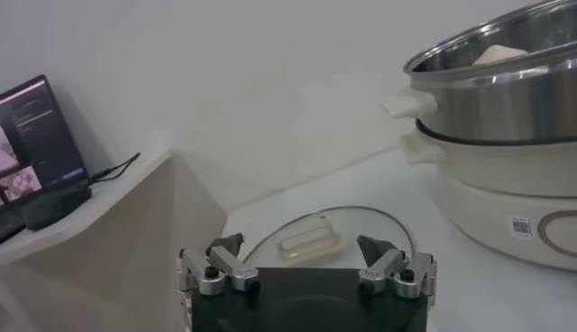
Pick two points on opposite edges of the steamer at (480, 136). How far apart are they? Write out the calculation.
Actual size ≈ 29.1 cm
Endpoints: (480, 24), (480, 243)
Size in pixels = 243 − 24 = 219 px
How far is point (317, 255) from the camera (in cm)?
41.7
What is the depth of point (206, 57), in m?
0.629
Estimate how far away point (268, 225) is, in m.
0.608
